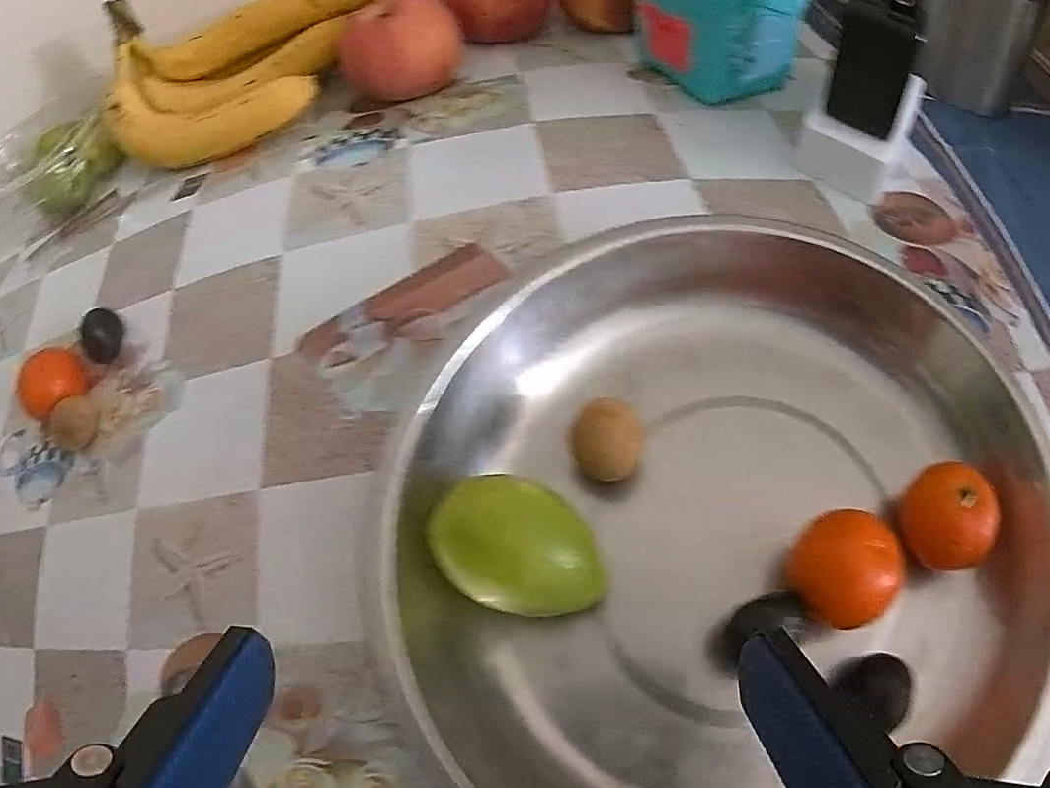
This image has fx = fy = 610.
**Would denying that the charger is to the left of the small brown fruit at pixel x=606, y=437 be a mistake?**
No

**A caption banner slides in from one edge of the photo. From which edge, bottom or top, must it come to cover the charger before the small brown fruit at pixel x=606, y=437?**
Top

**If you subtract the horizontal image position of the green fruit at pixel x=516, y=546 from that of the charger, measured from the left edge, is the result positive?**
Yes

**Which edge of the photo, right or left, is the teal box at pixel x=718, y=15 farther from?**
Left

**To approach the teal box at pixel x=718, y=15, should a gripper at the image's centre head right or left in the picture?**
Right

